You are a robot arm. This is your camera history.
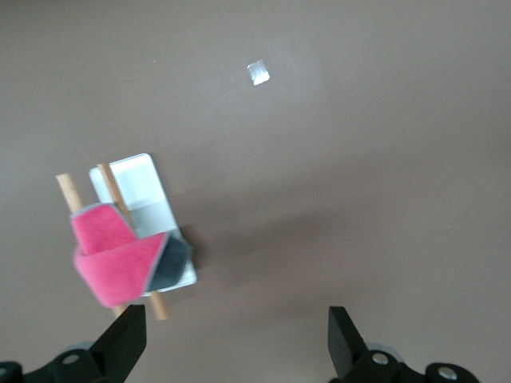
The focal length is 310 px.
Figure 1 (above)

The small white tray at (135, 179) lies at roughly 517 mm from the camera.
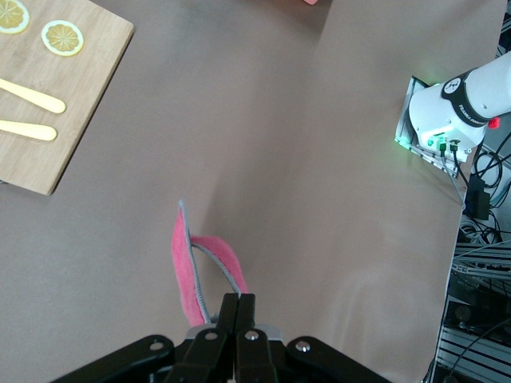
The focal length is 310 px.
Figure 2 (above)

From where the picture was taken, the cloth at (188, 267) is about 194 mm away.
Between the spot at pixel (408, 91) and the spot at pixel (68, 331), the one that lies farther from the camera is the spot at pixel (408, 91).
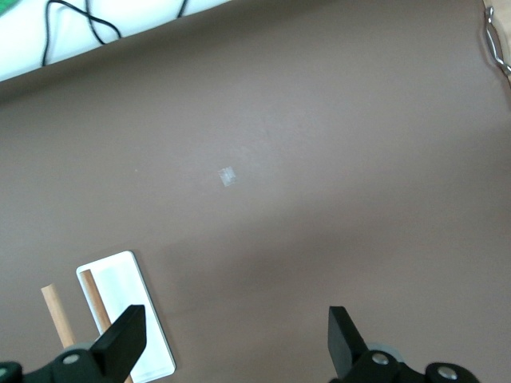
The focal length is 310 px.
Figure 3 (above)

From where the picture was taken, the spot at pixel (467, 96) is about 535 mm away.
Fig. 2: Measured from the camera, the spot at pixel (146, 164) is 558 mm away.
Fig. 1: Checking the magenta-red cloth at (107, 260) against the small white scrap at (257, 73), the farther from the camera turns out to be the small white scrap.
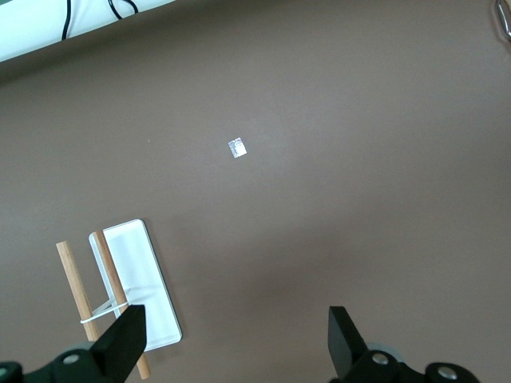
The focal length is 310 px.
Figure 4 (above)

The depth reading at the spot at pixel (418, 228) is 551 mm.
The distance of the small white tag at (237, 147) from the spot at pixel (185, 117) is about 108 mm.
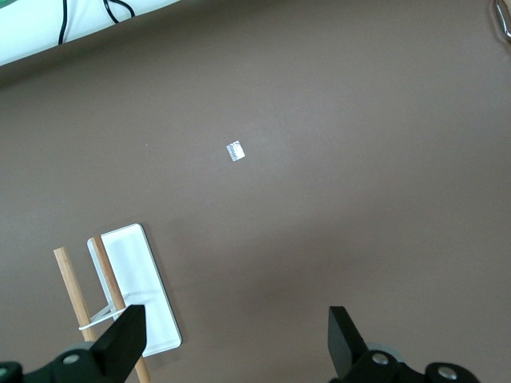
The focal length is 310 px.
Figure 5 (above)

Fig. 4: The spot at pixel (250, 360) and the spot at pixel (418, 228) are 392 mm apart.
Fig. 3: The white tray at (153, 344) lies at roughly 563 mm from the camera.
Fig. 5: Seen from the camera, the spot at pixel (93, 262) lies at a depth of 577 mm.
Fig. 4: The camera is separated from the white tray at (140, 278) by 574 mm.
